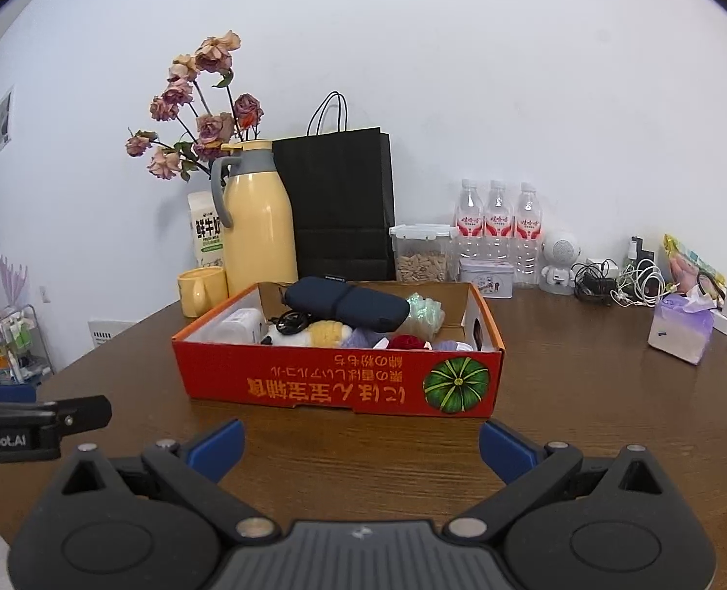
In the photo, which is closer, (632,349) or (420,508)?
(420,508)

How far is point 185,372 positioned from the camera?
0.348m

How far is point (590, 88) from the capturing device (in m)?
0.597

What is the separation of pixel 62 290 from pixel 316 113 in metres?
1.311

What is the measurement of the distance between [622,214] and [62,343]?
7.098 ft

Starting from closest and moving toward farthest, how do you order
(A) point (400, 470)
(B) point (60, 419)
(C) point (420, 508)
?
(B) point (60, 419)
(C) point (420, 508)
(A) point (400, 470)

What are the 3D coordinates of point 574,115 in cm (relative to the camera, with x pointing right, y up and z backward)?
(46.0, 41.2, -63.0)

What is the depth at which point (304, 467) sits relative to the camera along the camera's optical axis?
262 millimetres

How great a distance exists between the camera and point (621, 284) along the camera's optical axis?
2.098 ft

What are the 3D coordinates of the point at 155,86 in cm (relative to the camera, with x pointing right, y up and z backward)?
(-61.4, 65.1, -82.5)

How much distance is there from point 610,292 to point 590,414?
0.465m

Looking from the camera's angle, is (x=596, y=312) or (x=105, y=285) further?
(x=105, y=285)

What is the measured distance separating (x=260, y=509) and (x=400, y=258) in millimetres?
544

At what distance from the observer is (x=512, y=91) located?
652 millimetres

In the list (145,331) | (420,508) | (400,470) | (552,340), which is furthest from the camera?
(145,331)

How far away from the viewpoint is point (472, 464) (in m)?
0.254

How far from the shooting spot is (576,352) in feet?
1.416

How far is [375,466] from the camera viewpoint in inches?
10.28

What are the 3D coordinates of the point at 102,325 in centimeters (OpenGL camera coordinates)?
(-101.4, -8.7, -113.8)

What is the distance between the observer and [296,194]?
2.404 feet

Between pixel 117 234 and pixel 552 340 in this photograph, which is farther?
pixel 117 234

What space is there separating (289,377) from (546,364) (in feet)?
1.006

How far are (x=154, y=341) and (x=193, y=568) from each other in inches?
22.95
